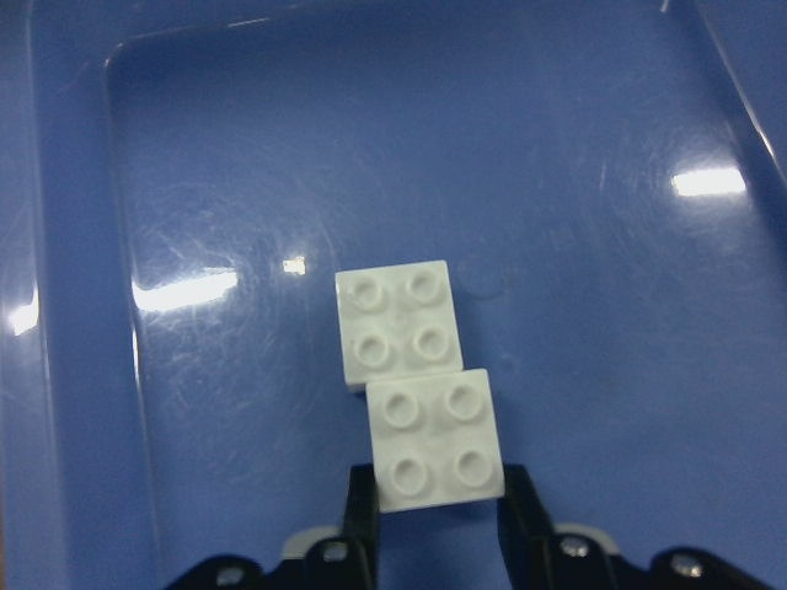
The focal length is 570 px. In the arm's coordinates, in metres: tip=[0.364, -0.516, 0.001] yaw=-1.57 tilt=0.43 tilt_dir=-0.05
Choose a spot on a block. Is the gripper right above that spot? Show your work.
Block: pixel (435, 448)
Spot straight below the gripper: (439, 504)
Gap right in the picture ≈ -0.002 m
Gap up in the picture ≈ 0.014 m
Picture right, in the arm's axes = (cos(yaw), sin(yaw)) = (cos(-1.57), sin(-1.57)) = (0.001, -1.000)
Picture up, in the arm's axes = (-sin(yaw), cos(yaw)) = (1.000, 0.001)
Move = gap right · picture right + gap up · picture up = -0.002 · (0.001, -1.000) + 0.014 · (1.000, 0.001) = (0.014, 0.002) m
Goal = tip + move = (0.364, -0.516) + (0.014, 0.002) = (0.378, -0.514) m
Length of the move = √(0.014² + 0.002²) = 0.014 m
Lined up (within 0.02 m)? 0.014 < 0.02, so yes
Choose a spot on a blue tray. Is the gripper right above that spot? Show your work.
Blue tray: pixel (209, 156)
Spot straight below the gripper: (439, 504)
Gap right in the picture ≈ -0.073 m
Gap up in the picture ≈ 0.111 m
Picture right, in the arm's axes = (cos(yaw), sin(yaw)) = (cos(-1.57), sin(-1.57)) = (0.001, -1.000)
Picture up, in the arm's axes = (-sin(yaw), cos(yaw)) = (1.000, 0.001)
Move = gap right · picture right + gap up · picture up = -0.073 · (0.001, -1.000) + 0.111 · (1.000, 0.001) = (0.111, 0.073) m
Goal = tip + move = (0.364, -0.516) + (0.111, 0.073) = (0.475, -0.443) m
Length of the move = √(0.111² + 0.073²) = 0.133 m
Lined up (within 0.02 m)? 0.133 ≥ 0.02, so no
